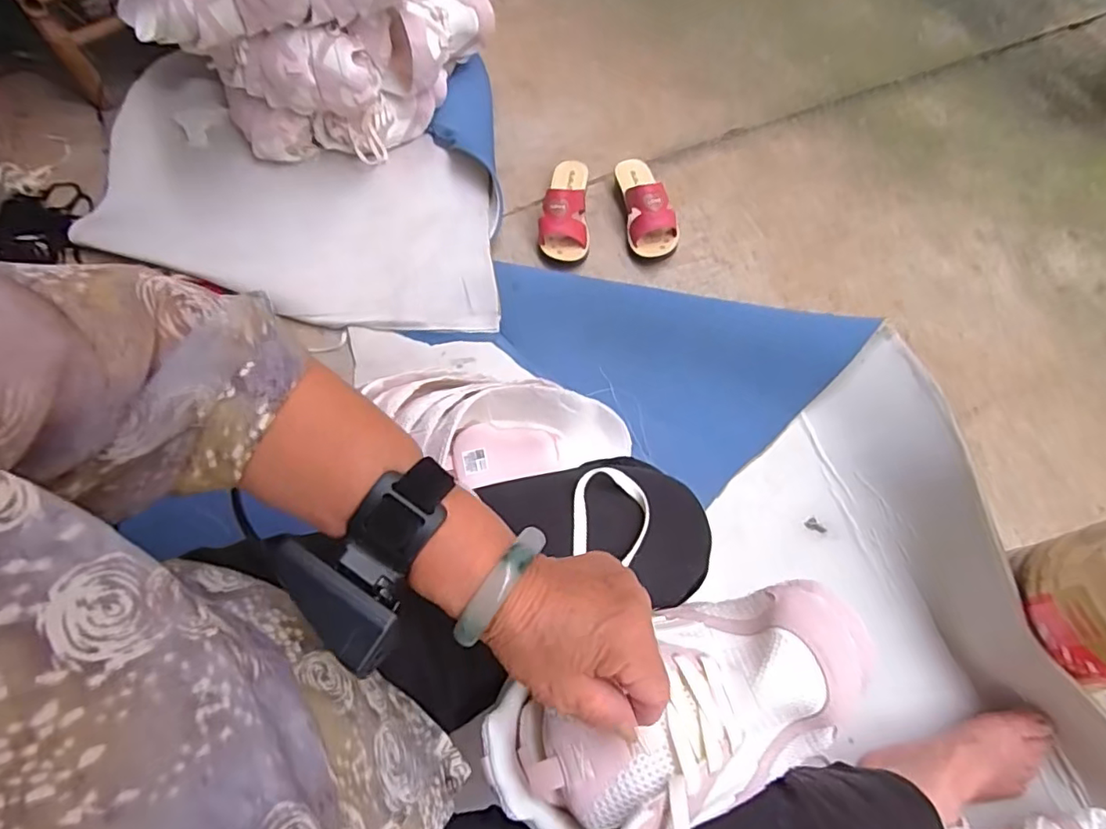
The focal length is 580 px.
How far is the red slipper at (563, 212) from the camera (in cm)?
101.6
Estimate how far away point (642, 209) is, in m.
0.969
